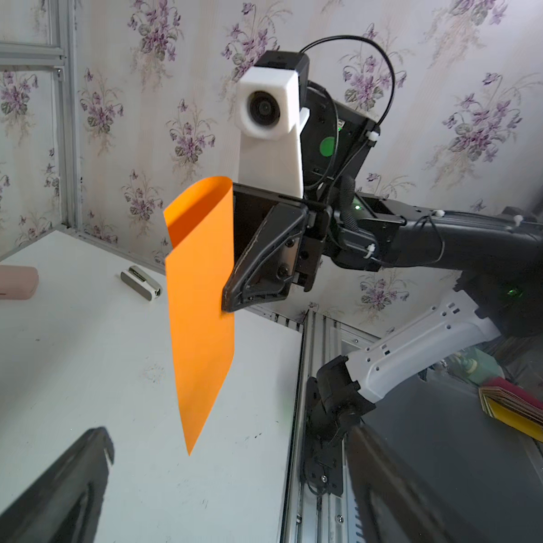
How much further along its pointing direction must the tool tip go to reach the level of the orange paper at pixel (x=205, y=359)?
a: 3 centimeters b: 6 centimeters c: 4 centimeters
b
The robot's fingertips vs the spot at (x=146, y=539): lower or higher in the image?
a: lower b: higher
b
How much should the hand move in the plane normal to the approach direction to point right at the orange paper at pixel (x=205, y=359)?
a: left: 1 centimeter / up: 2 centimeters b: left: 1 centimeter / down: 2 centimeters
b
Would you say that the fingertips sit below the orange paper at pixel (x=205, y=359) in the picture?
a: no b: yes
b
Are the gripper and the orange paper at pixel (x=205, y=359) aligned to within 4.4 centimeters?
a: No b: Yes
b
